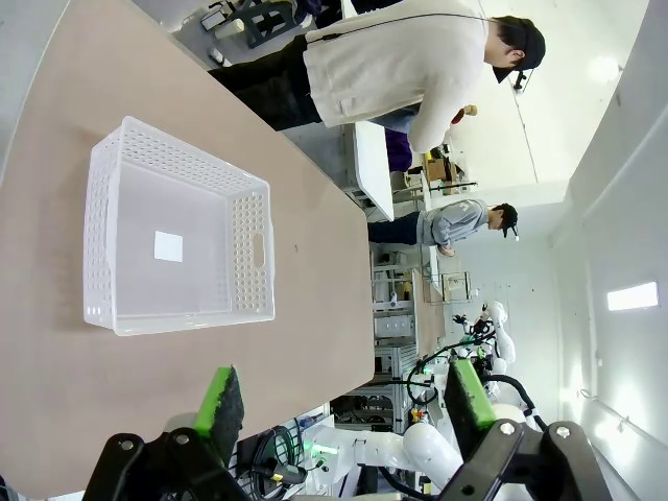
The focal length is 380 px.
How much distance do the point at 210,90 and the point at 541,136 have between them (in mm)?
3923

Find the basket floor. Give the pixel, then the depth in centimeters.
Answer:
[167, 245], 46.3 centimeters

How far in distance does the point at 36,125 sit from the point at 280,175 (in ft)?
1.728

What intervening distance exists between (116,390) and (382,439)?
2.913 feet

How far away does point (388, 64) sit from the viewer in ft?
3.080

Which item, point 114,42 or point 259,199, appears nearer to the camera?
point 114,42

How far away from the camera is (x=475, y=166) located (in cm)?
393.1

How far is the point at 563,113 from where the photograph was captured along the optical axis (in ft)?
10.570

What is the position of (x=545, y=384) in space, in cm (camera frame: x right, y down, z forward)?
(276.4, 169.3, 420.9)

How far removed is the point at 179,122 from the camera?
495mm

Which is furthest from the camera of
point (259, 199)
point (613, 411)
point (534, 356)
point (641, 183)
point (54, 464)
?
point (534, 356)

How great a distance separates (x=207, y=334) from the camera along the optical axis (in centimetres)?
51.6

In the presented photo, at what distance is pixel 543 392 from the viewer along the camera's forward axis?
4.207 meters

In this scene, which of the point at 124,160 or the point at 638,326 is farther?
the point at 638,326

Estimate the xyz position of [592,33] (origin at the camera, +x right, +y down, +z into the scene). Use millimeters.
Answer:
(2503, -2145, 2578)

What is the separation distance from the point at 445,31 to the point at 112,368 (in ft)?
3.385

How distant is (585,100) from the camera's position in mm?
3019

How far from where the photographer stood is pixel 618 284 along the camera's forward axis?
9.517 feet
